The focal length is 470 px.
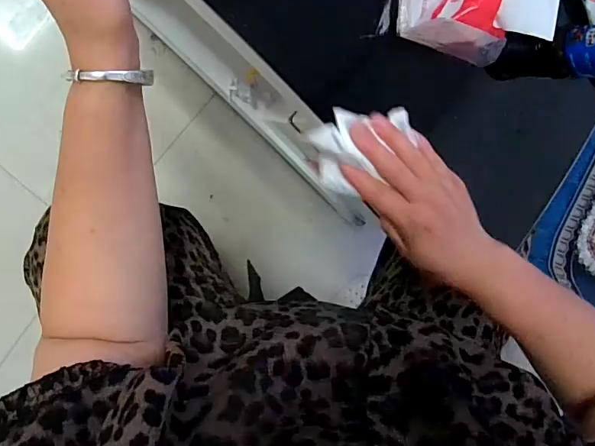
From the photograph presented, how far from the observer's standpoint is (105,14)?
241mm

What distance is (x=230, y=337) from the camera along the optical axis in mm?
322

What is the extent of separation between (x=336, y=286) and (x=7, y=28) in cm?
73.4

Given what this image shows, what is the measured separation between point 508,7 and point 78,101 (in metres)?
0.307

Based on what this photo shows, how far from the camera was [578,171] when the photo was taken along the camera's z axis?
890mm

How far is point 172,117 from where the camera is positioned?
0.707 meters

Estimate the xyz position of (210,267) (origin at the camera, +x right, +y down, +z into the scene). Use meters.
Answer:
(-0.086, 0.044, 0.462)

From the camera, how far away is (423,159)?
1.241 feet

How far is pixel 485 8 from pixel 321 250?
604 millimetres

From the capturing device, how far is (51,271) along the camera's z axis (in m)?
0.305

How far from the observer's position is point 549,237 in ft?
2.830

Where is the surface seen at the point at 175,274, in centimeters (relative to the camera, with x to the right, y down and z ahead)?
(-11.1, 4.8, 42.1)

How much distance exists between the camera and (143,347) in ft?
1.031

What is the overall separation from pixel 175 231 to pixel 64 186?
0.163 metres

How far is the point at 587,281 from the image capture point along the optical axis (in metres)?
0.731

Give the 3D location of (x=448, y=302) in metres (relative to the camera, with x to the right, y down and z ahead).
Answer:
(0.186, 0.097, 0.550)
